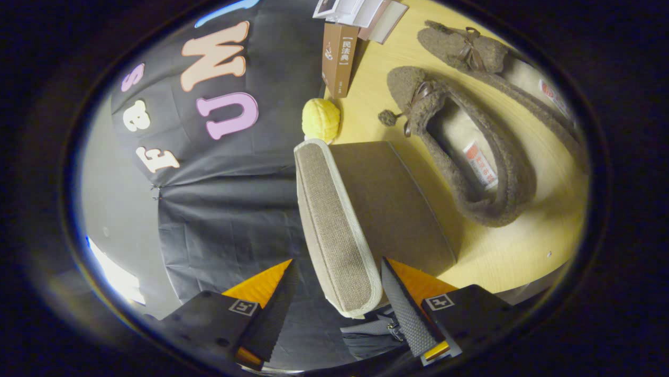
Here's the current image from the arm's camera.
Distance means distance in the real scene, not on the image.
From pixel (464, 226) to pixel (301, 287) it is 89 centimetres.
A string stretched from pixel (442, 298) to pixel (261, 308) would measure 9 centimetres.
The estimated depth of pixel (261, 308) from the camera is 6 centimetres.
Pixel (255, 244) is more remote from the camera than pixel (442, 298) by 82 centimetres.
The range from the camera to pixel (375, 143) is 29 centimetres.
